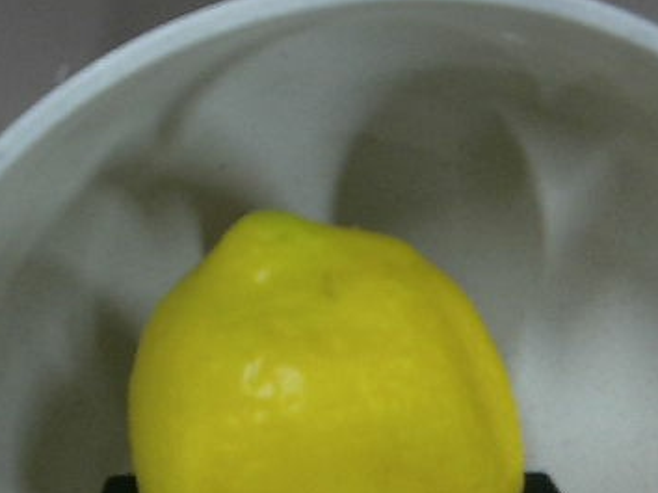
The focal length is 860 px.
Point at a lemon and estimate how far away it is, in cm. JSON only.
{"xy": [326, 436], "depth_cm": 12.1}
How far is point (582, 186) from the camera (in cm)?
16.7
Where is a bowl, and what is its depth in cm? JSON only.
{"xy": [644, 233], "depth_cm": 15.9}
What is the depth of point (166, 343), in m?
0.134
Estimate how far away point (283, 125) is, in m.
0.180
